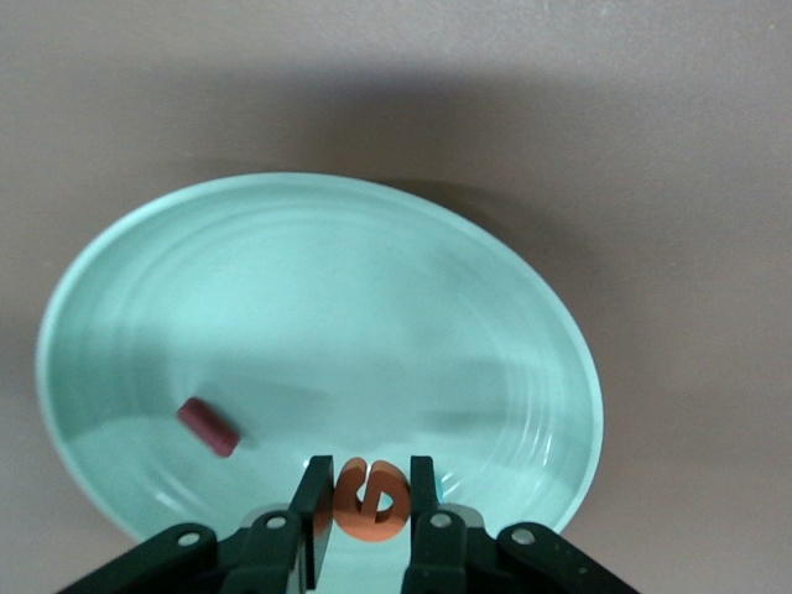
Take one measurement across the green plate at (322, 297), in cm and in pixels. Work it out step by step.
Actual size ≈ 18.0 cm
Edge pixels: (36, 359), (588, 350)
Size in pixels = √((588 - 36)² + (359 - 350)²) = 552 px
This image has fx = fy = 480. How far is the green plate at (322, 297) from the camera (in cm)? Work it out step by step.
Depth = focal length · actual size / size in pixels = 480 · 18.0 / 552 = 15.7 cm
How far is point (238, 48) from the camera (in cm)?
13.8
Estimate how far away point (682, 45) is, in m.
0.13
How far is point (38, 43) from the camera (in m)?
0.14
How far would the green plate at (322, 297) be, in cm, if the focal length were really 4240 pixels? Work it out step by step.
Depth = focal length · actual size / size in pixels = 4240 · 18.0 / 552 = 138.3 cm
